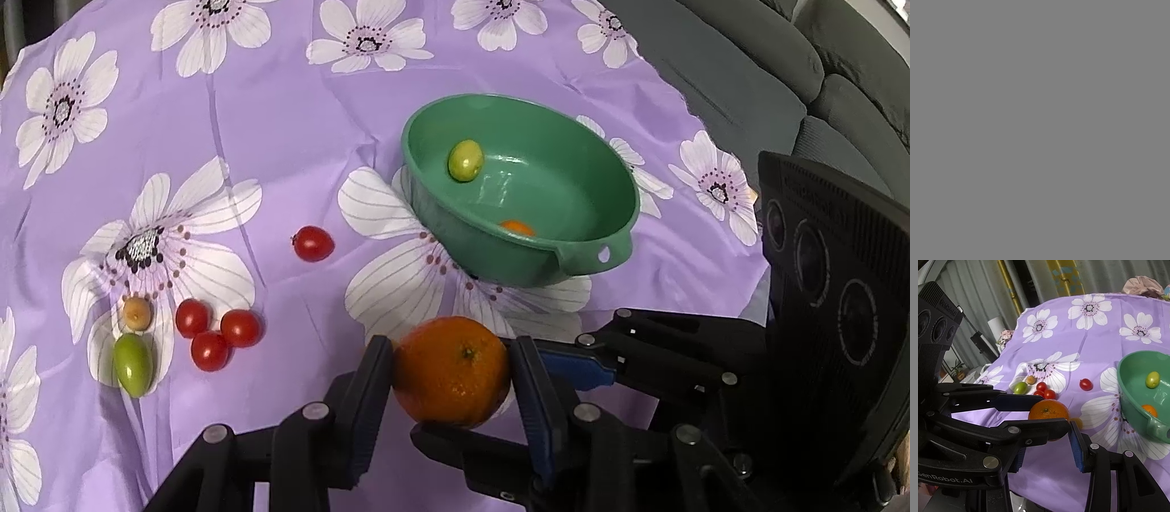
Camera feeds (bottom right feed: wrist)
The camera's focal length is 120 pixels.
**I want to know how far the orange at (1049, 412) is from the camera.**
102 millimeters

**How far is the spot at pixel (1138, 418) from me, looking through this camera?**
119 millimeters

**Which one is more in the foreground, the spot at pixel (1044, 305) or the spot at pixel (1068, 473)?**
the spot at pixel (1068, 473)

**The spot at pixel (964, 327) is how far from the camera?**
1504 millimeters

**between the spot at pixel (1149, 427) and the spot at pixel (1013, 426) which is further from camera**
the spot at pixel (1149, 427)

**What's the straight distance from the spot at pixel (1044, 305) over to the orange at (1049, 412)?**
760 millimeters

**Checking: how far is the spot at pixel (1085, 382) from my camera right now?**
261 millimeters

